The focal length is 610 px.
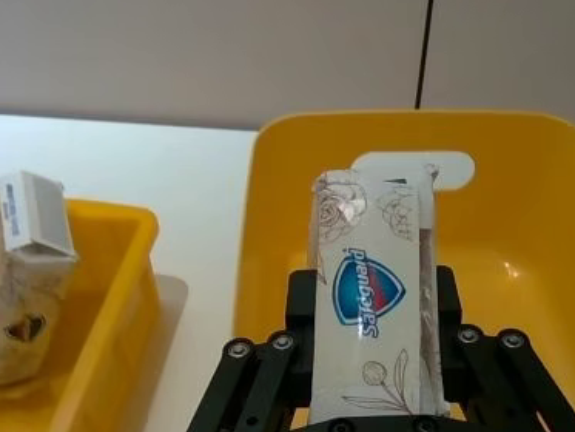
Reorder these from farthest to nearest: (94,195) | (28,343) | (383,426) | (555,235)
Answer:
(94,195) → (555,235) → (28,343) → (383,426)

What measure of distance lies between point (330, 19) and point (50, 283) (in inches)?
11.15

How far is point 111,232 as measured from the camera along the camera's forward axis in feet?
1.227

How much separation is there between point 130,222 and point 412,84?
0.261m

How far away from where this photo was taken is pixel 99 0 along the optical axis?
0.482 metres

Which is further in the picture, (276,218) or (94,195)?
(94,195)

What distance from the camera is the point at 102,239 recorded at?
379 mm

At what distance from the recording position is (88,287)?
407 mm

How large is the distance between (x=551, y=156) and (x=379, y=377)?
0.286 meters

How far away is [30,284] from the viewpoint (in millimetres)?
313

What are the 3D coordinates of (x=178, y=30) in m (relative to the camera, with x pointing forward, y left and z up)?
(0.492, 0.087, 0.149)

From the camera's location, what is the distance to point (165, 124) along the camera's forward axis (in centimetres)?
56.0

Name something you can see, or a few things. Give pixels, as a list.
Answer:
- box (373, 301)

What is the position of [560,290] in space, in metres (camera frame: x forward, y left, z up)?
(0.374, -0.175, -0.048)

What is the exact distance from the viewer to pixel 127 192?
0.491 meters

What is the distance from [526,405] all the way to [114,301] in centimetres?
23.5

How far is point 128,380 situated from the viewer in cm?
35.6

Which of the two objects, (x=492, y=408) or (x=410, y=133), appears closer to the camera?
(x=492, y=408)
